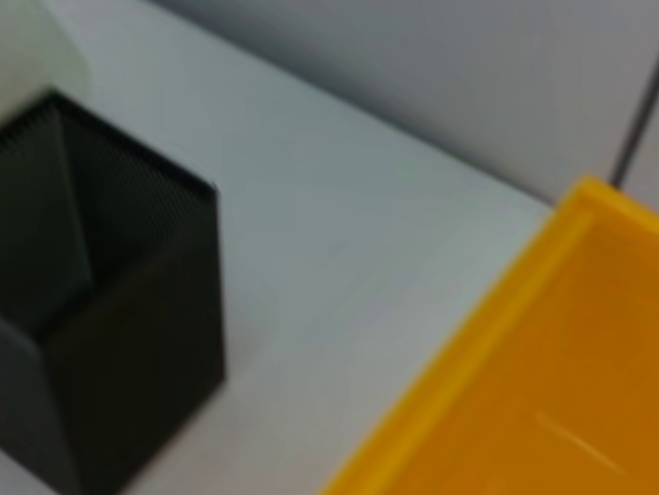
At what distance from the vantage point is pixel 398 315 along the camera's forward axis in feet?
1.32

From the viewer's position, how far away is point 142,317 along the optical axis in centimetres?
29.2

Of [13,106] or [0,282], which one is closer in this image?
[0,282]

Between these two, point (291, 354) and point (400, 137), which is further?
point (400, 137)

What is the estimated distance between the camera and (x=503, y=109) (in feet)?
1.47

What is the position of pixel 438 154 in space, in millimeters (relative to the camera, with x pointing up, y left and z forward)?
(47, -55, 469)

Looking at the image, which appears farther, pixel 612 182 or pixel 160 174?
pixel 612 182

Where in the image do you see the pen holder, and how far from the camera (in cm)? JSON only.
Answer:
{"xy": [71, 298], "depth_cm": 38.5}

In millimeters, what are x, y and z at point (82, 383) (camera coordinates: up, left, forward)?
(-40, 72, 285)

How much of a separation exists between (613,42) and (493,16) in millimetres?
58

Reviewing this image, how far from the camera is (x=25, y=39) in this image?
451mm

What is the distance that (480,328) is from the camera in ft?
0.91

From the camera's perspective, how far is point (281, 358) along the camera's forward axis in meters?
0.39

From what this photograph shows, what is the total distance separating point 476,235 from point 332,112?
0.10 metres

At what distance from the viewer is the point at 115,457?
1.073ft

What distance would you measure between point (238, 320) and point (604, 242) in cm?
15.9

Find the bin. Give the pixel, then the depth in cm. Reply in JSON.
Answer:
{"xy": [641, 420], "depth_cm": 34.7}

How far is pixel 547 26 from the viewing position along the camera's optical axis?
40.3cm

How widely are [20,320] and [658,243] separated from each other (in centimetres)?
23.5
